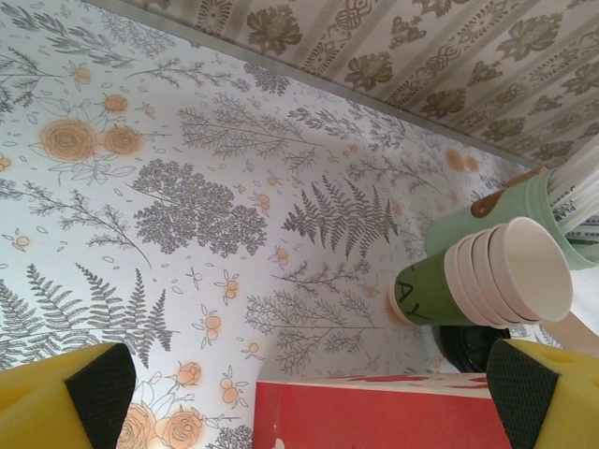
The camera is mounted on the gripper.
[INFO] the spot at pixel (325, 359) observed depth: 35.3 centimetres
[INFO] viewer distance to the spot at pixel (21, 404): 6.4 centimetres
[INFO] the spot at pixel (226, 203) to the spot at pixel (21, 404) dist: 30.0 centimetres
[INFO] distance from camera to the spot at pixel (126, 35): 36.7 centimetres
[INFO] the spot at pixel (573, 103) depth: 55.6 centimetres
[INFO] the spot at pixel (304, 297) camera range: 36.4 centimetres
